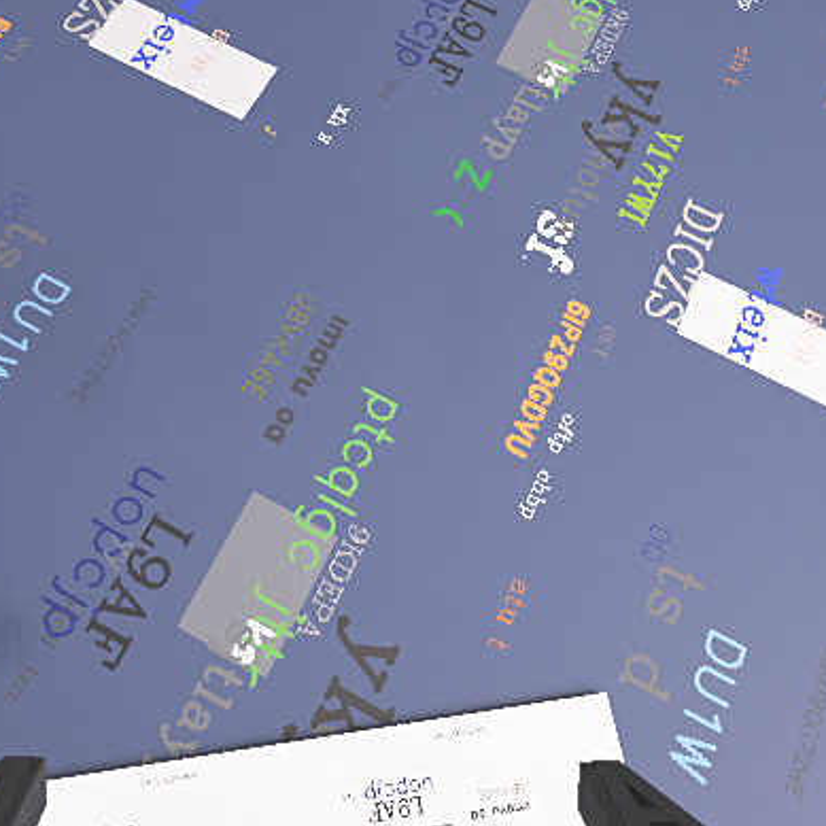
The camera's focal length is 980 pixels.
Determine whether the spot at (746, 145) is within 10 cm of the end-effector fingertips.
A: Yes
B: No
B
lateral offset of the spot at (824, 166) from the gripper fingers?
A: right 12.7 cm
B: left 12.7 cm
A
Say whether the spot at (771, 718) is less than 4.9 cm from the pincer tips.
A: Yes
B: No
B
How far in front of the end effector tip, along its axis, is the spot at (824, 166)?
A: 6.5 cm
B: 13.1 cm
B
